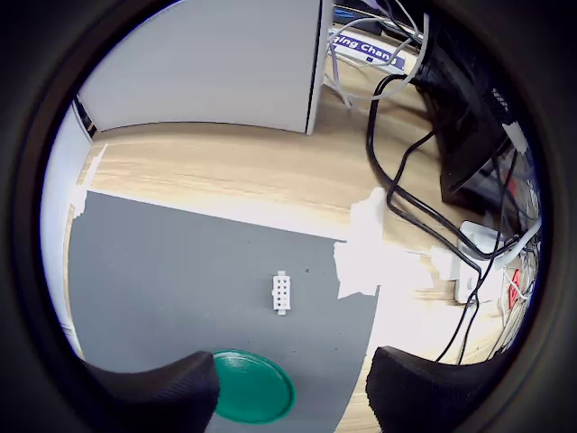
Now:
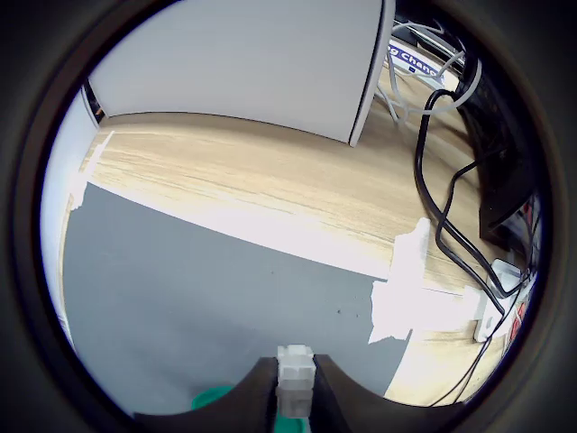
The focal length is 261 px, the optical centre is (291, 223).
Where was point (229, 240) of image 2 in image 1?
[214, 220]
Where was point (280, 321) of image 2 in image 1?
[260, 282]
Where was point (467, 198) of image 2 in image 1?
[426, 167]
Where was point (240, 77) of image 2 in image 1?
[213, 89]
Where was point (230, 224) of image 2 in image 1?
[213, 207]
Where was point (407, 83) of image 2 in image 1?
[364, 73]
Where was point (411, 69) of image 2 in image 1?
[369, 58]
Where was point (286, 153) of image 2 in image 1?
[254, 147]
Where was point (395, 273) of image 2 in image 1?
[354, 235]
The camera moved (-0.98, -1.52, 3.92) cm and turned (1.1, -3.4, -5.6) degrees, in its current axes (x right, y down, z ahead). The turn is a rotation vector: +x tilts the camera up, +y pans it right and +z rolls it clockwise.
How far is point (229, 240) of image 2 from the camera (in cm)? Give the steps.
Same point in image 1: (214, 220)
Lens distortion: small
Without the rotation = (214, 220) rotated by (-1.1, 3.4, 5.6) degrees = (231, 218)
Disparity in y = 218 − 240 = -22 px
Pixels from centre = 218 − 223 = -5 px
Depth = (focal length × move down − pixels from centre × move ahead) / disparity = (261 × (-1.52) − (-5) × 3.92) / (-22) = (-396.72 − (-19.6)) / (-22) = -377.12 / (-22) = 17.1 cm
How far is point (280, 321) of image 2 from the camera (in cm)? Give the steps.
Same point in image 1: (260, 282)
Lens distortion: too large to triangulate
Depth by eye ≈ 15.0 cm
